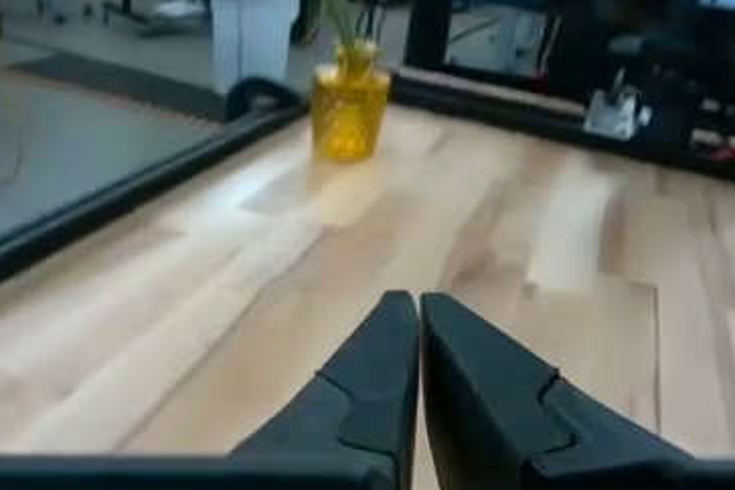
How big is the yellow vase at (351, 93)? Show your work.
True size ≈ 10.3 cm
Edge pixels: (351, 47), (351, 160)
Size in pixels = 160 - 47 = 113 px
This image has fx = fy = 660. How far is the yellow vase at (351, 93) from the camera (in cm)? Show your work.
Depth = focal length · true size / size in pixels = 660 · 10.3 / 113 = 60.2 cm
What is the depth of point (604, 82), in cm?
102.9
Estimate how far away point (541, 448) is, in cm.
5.9
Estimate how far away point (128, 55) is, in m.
4.152
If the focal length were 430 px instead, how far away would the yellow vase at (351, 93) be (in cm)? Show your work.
Depth = focal length · true size / size in pixels = 430 · 10.3 / 113 = 39.2 cm
